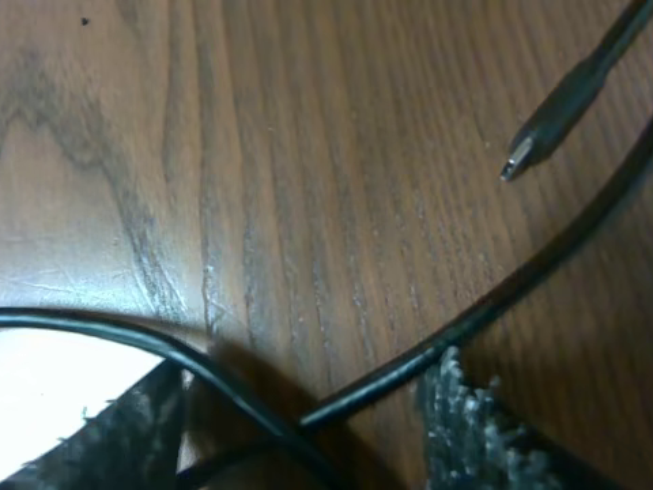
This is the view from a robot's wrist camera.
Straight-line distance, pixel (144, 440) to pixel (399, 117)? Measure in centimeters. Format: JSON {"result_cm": 9.0}
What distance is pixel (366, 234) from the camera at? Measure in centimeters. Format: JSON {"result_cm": 10.7}
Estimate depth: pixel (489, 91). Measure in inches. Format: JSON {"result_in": 4.5}
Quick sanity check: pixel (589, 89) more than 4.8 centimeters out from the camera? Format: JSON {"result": true}
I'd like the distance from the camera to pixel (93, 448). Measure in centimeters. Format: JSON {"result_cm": 6.0}
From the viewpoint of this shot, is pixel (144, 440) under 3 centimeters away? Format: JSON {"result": false}
